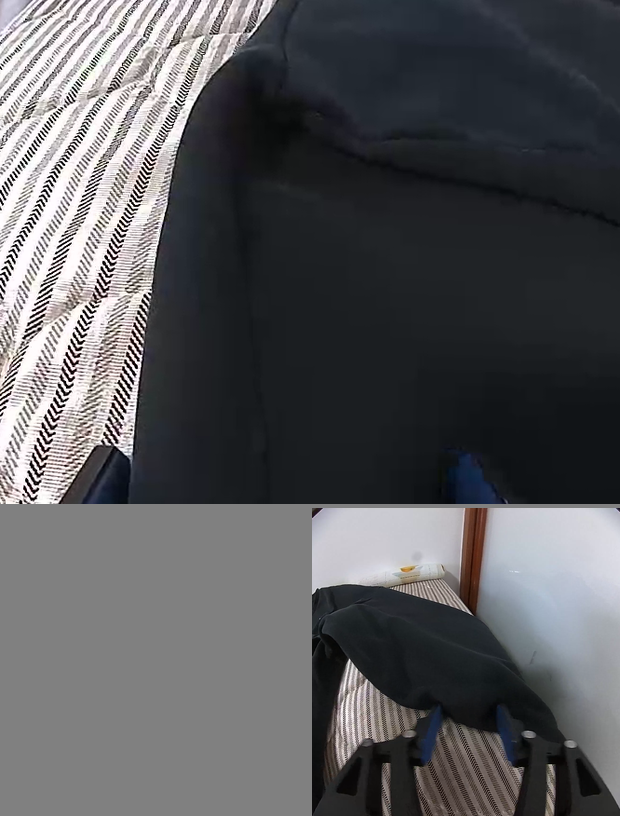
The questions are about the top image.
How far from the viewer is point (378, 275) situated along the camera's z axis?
14.3 centimetres

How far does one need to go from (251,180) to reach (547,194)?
0.09m

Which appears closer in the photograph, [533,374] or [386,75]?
[533,374]

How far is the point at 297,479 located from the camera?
0.355 ft

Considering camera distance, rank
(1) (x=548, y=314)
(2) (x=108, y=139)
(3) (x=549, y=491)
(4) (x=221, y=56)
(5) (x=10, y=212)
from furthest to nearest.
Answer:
(4) (x=221, y=56) → (2) (x=108, y=139) → (5) (x=10, y=212) → (1) (x=548, y=314) → (3) (x=549, y=491)

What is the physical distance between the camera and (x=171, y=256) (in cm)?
12.9

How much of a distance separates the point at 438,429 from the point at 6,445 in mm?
98

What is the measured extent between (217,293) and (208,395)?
25 mm

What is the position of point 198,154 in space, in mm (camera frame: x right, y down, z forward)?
(-29, -26, 149)

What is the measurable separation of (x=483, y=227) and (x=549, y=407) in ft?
0.18

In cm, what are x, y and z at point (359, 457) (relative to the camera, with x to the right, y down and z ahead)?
(1.0, 4.2, 11.2)

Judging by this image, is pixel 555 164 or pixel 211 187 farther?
pixel 555 164

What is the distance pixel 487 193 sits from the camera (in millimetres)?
166

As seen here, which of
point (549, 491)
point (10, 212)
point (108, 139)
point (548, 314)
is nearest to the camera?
point (549, 491)

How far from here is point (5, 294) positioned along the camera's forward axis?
142 millimetres

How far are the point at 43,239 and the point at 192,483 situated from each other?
0.09 m

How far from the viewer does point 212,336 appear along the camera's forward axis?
0.12 meters

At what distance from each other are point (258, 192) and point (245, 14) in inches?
5.79

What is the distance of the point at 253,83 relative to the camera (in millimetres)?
171

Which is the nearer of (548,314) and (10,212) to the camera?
(548,314)

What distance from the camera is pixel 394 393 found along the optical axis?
4.81 inches

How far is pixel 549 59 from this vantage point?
182mm

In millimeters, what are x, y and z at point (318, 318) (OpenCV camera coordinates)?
(2, 15, 133)
